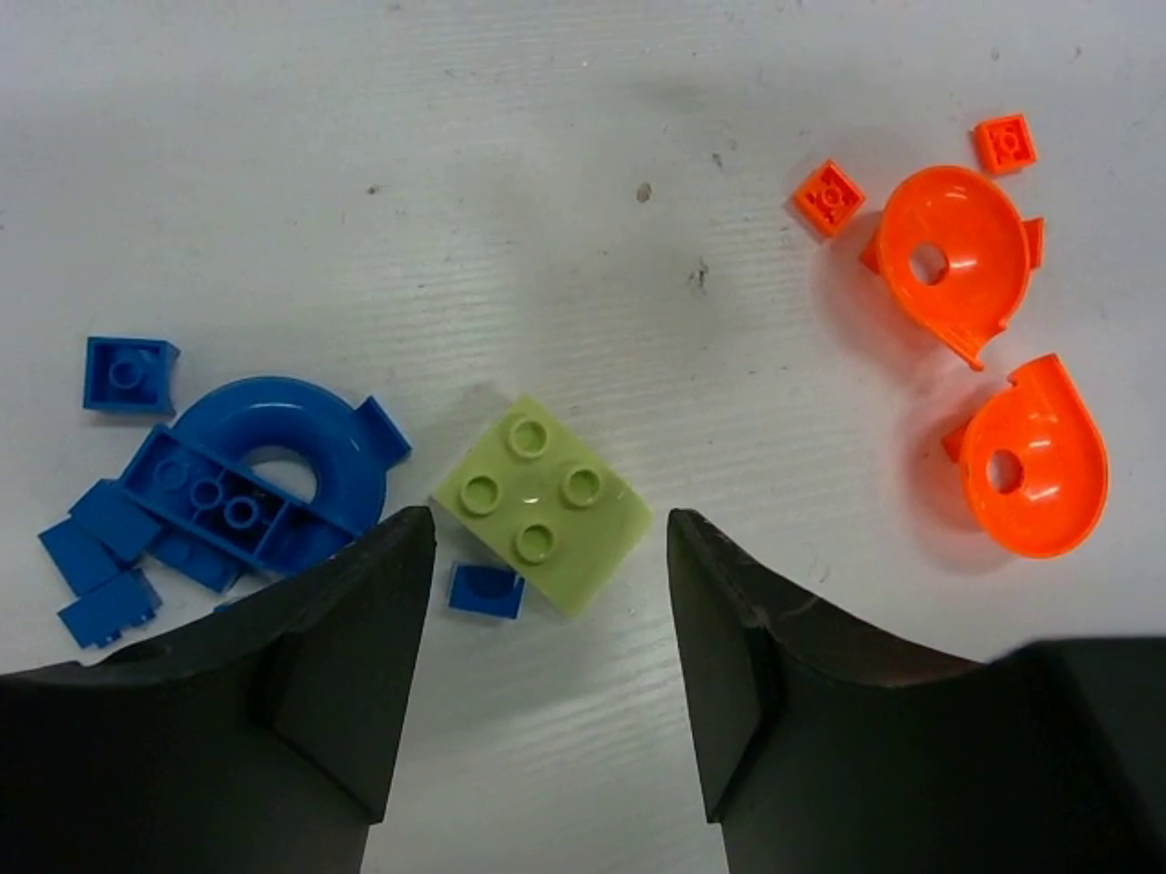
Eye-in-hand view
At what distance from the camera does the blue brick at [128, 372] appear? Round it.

15 cm

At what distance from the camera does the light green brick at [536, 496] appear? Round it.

16 cm

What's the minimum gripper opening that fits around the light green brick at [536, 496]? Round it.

4 cm

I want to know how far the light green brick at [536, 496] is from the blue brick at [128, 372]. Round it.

9 cm

